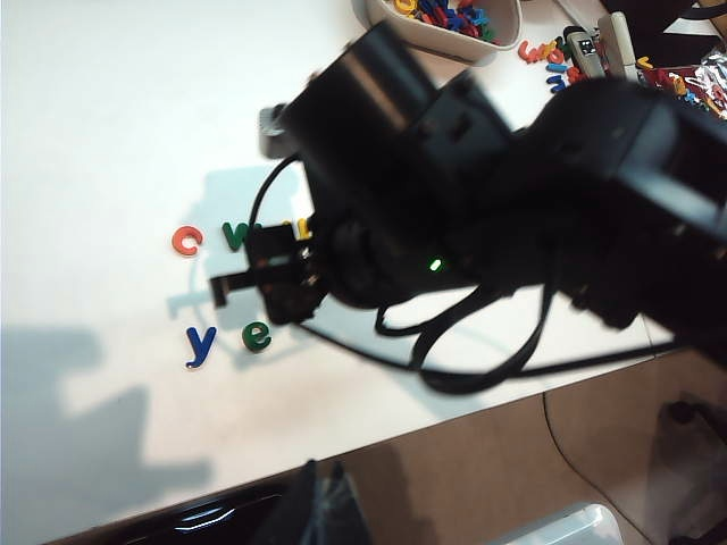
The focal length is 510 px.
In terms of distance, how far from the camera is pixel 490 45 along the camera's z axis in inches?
22.06

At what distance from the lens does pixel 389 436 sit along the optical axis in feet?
1.508

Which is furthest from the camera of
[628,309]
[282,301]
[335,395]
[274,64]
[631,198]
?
[274,64]

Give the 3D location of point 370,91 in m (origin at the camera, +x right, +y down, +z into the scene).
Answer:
(-0.001, -0.064, 0.181)

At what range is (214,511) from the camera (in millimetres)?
1036

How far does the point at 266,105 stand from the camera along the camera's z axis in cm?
49.0

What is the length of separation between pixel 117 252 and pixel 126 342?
0.071 meters

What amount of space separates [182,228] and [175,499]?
209 mm

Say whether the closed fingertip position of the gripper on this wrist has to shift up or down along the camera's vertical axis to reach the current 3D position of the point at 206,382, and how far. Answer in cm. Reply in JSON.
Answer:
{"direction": "down", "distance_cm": 4.8}

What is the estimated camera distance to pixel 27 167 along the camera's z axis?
1.297 ft

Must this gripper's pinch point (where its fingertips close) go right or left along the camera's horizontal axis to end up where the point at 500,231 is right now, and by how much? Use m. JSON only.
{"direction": "right", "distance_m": 0.050}

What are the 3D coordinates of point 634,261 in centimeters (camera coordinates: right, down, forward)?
(7.3, -0.3, 14.6)

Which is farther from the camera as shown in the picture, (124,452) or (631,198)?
(124,452)

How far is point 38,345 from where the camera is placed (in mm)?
371

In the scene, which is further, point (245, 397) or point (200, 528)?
point (200, 528)

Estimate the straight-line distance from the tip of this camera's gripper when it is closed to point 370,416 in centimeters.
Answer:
37.3

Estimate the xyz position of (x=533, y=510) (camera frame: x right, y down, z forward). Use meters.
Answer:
(0.430, 0.636, 1.394)

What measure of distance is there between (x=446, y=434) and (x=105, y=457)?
1.086 m

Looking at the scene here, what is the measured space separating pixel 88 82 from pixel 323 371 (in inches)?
12.26

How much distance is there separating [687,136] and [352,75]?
0.350 ft

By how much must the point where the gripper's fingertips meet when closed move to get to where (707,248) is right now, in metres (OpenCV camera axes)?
(0.095, -0.045, 0.039)

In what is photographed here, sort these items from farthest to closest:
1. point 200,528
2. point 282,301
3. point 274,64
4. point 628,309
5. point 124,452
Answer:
point 200,528, point 274,64, point 124,452, point 282,301, point 628,309

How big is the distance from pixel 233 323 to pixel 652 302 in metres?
0.342

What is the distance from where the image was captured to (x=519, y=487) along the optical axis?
4.572ft

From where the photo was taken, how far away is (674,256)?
13.9 centimetres

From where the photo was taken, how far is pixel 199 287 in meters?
0.425

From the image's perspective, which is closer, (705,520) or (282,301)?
(282,301)
